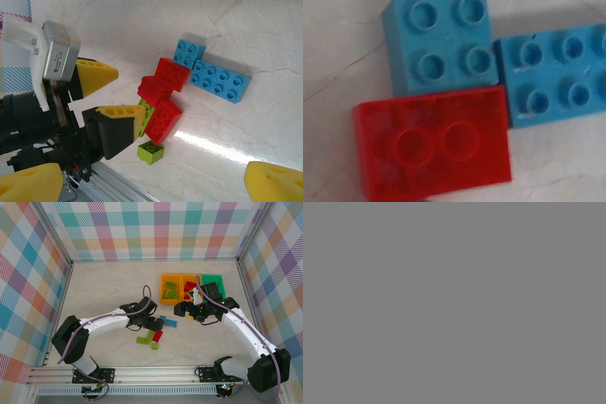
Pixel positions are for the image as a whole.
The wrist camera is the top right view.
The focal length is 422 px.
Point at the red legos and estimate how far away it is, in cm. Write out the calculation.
Pixel: (431, 144)
Opposite edges: (359, 154), (508, 136)
Size in the image = √((508 − 359)² + (154 − 136)²) = 150 px
Actual size ≈ 4.9 cm
Distance from the camera = focal length × actual size / size in the image = 422 × 4.9 / 150 = 13.8 cm
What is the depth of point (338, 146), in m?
0.148
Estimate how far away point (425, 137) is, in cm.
13.3
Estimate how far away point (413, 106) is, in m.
0.131
